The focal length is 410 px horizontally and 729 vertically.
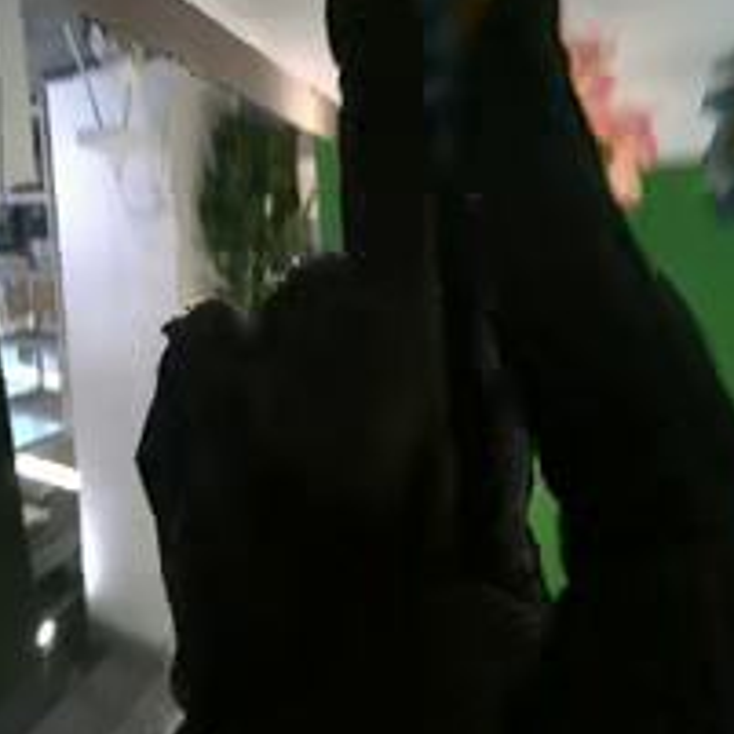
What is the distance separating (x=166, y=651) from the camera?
2986 mm

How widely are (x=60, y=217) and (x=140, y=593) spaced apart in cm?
156.9

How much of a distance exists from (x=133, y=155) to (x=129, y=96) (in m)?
0.198

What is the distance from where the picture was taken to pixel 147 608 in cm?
298.4

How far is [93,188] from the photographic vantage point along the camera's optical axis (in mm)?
2697

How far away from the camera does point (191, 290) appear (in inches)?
108.95

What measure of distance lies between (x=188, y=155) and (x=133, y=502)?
1.421 m

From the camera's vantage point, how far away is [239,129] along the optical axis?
2.702m

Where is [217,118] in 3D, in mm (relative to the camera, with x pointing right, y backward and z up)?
(-1023, -2813, 955)

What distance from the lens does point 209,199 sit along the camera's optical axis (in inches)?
109.62

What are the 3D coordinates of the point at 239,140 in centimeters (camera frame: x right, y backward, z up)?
(-83.8, -270.0, 83.5)

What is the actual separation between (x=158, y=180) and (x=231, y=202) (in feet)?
1.460

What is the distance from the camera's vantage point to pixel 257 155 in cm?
271.7

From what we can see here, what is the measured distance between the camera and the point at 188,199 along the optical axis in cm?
269.8

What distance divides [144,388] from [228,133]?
3.687 feet

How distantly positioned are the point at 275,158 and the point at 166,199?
705 millimetres

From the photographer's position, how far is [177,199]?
103.59 inches

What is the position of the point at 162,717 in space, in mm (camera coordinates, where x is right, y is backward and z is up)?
(-1419, -2848, -1370)
